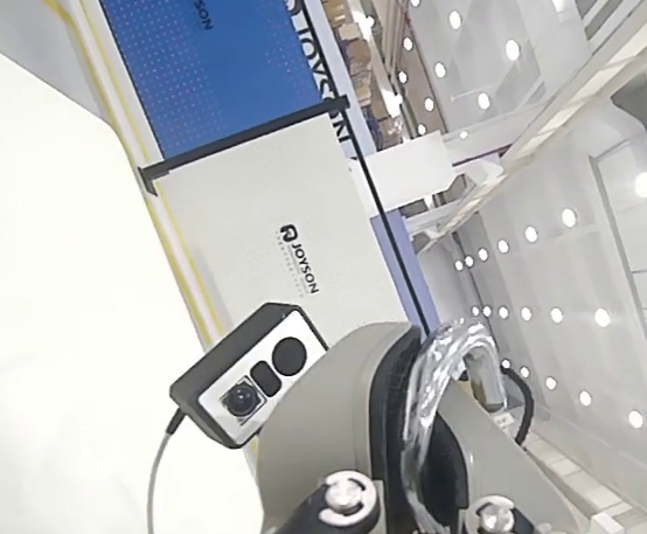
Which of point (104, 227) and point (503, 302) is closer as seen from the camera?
point (104, 227)

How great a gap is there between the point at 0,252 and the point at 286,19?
3.095 metres

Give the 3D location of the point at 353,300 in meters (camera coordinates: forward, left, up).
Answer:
(3.191, -0.165, -0.187)

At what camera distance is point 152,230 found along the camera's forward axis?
740 millimetres

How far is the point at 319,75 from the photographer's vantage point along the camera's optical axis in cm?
323.7

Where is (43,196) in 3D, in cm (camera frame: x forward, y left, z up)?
(49.6, 21.8, 5.2)

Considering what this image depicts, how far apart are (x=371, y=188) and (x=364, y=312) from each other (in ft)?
2.210

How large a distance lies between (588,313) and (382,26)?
4827 mm

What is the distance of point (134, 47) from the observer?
10.858ft

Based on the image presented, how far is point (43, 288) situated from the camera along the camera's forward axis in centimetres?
43.6

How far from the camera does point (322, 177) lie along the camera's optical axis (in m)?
3.214

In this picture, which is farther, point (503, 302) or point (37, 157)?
point (503, 302)

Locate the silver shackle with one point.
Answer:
(447, 368)

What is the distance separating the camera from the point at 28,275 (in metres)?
0.424

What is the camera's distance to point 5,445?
32.2 centimetres

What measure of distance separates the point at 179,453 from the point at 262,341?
334 millimetres

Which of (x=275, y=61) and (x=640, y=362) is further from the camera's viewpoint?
(x=640, y=362)

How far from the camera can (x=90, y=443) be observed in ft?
1.314
